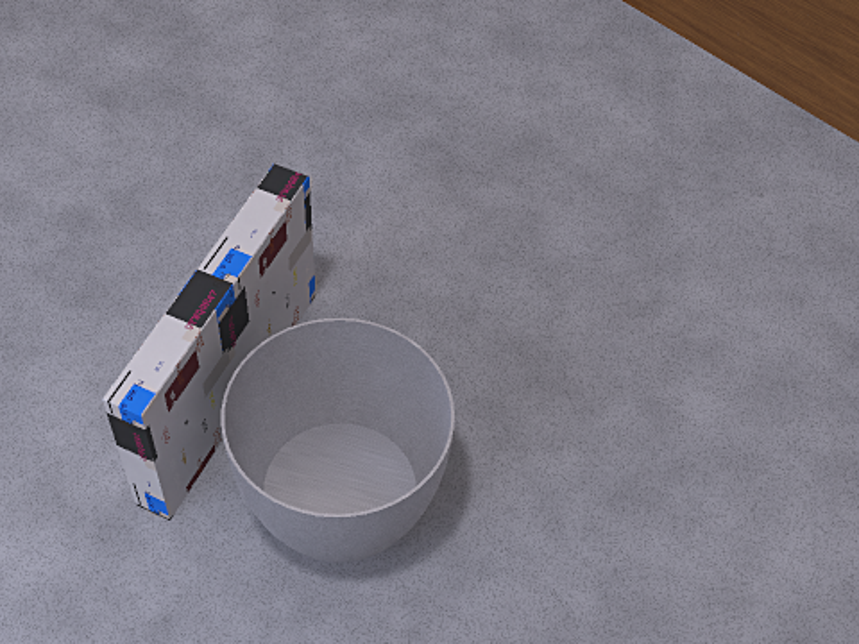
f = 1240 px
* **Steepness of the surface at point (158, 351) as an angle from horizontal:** 0 deg
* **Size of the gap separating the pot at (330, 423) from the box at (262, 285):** 2.2 centimetres
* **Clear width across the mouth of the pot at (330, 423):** 14.1 centimetres
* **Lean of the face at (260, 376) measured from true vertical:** 4 deg
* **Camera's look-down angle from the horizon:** 54 deg
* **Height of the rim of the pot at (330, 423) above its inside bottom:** 10.0 centimetres
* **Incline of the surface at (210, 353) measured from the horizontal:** 90 deg
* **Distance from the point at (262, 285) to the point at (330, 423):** 11.4 centimetres
